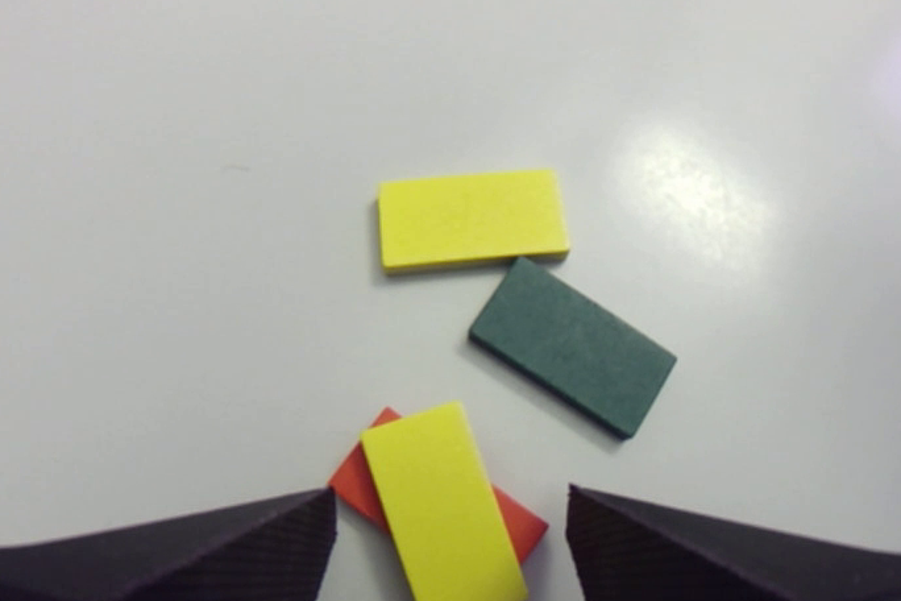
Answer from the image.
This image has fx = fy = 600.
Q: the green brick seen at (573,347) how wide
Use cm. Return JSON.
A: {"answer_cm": 2.2}
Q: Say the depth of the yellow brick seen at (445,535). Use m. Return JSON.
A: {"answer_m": 0.111}
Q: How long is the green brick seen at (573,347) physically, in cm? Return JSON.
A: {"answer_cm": 4.2}
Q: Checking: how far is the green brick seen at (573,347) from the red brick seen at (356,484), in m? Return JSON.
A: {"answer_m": 0.054}
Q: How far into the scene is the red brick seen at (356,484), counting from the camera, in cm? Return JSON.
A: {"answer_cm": 11.9}
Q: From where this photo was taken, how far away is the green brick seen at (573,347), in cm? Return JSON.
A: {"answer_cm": 12.5}
